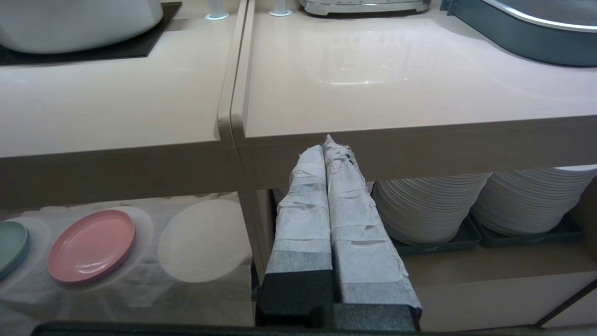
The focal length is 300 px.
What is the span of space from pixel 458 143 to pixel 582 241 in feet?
2.241

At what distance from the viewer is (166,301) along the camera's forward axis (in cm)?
67.5

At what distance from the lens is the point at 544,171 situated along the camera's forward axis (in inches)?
25.51

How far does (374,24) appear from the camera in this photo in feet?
2.060

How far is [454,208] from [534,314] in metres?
0.591

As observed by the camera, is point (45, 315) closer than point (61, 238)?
Yes

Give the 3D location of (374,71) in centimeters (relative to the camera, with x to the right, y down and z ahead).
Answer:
(11.9, -15.7, 47.5)

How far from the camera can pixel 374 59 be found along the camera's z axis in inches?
19.94

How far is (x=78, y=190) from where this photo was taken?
39.1 cm

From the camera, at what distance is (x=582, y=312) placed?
2.942 ft

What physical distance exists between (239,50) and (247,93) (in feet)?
0.377

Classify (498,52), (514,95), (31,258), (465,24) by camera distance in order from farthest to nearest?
(31,258)
(465,24)
(498,52)
(514,95)

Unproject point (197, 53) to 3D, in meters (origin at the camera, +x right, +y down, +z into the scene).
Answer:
(-0.187, -0.210, 0.540)

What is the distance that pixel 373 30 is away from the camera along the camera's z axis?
60.0 centimetres

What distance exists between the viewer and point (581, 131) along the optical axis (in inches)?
15.38

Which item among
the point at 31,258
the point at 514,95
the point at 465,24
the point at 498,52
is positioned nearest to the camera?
the point at 514,95

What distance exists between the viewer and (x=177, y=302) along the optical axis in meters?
0.678

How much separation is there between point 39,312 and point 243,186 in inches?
24.37

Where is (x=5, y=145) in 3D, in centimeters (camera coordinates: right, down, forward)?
(-35.9, -2.9, 36.1)

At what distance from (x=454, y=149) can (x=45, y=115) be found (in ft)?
1.832

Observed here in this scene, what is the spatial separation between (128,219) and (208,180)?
479 mm

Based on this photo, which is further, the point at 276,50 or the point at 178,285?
the point at 178,285

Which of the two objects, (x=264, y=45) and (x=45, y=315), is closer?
(x=264, y=45)
